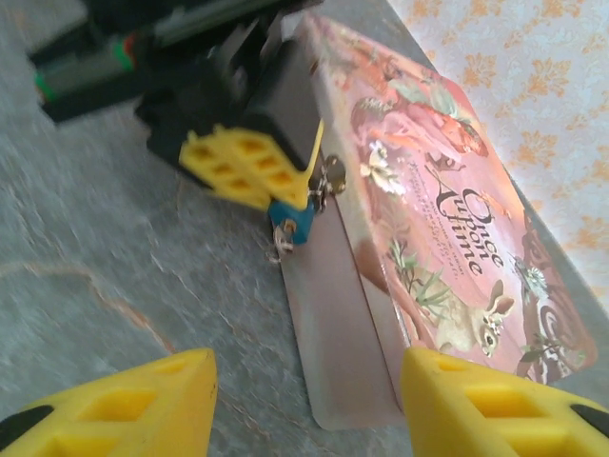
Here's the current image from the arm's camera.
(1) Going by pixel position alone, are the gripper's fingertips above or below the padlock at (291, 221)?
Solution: below
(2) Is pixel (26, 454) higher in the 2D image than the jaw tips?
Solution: no
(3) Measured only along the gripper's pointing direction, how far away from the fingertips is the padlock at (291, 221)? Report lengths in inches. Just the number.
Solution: 3.4
